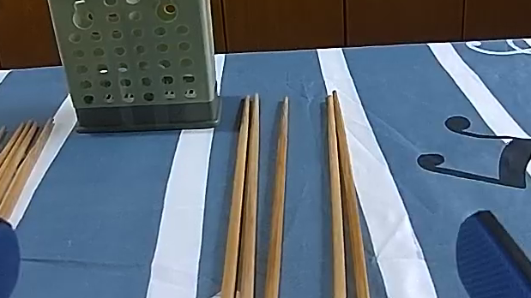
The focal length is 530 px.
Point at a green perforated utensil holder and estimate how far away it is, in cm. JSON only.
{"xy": [135, 28], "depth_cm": 41.6}
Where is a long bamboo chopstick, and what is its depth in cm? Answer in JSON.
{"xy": [278, 187], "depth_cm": 35.3}
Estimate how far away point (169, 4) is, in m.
0.41
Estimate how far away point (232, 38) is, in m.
1.65
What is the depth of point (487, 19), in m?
1.66
